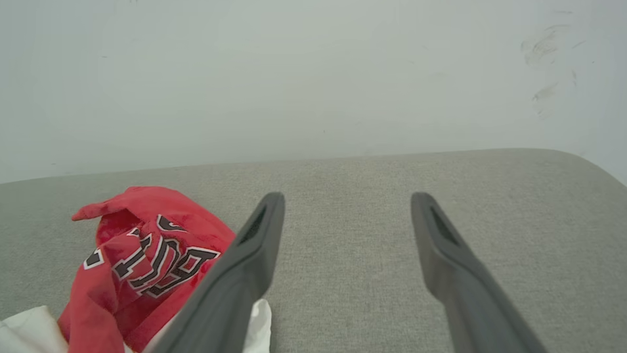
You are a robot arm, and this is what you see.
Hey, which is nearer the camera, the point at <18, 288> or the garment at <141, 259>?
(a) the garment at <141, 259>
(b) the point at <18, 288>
a

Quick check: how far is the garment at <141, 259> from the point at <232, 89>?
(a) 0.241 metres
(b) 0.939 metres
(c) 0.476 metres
c

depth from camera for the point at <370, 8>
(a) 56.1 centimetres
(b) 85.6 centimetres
a

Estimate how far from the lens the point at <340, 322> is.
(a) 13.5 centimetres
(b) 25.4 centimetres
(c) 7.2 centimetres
b

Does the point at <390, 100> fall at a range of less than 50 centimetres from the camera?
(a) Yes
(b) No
b

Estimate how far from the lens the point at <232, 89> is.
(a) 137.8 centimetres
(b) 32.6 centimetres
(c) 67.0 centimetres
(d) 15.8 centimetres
c

